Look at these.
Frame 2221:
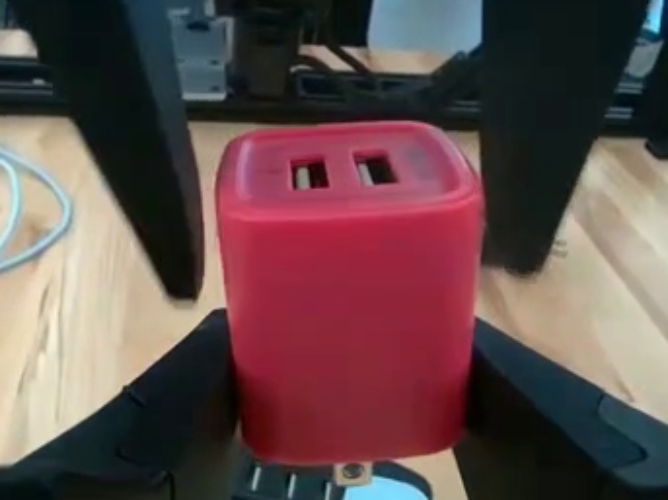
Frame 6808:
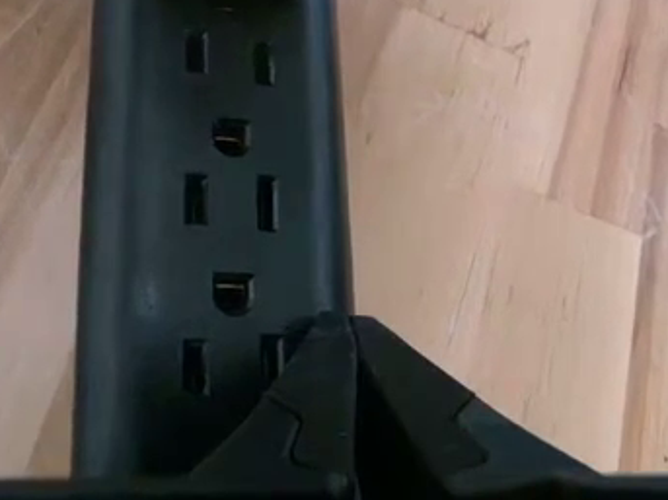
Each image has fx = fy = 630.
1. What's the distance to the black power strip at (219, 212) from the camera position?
Depth: 11 cm.
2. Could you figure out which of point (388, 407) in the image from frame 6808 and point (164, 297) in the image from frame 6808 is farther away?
It would be point (164, 297) in the image from frame 6808.
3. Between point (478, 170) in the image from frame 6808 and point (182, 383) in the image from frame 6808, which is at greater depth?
Point (478, 170) in the image from frame 6808, by depth.
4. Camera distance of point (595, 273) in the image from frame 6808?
It's roughly 17 cm from the lens.
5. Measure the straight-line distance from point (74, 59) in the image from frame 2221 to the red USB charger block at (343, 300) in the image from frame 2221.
Straight line: 5 cm.
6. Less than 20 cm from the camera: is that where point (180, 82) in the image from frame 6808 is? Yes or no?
Yes
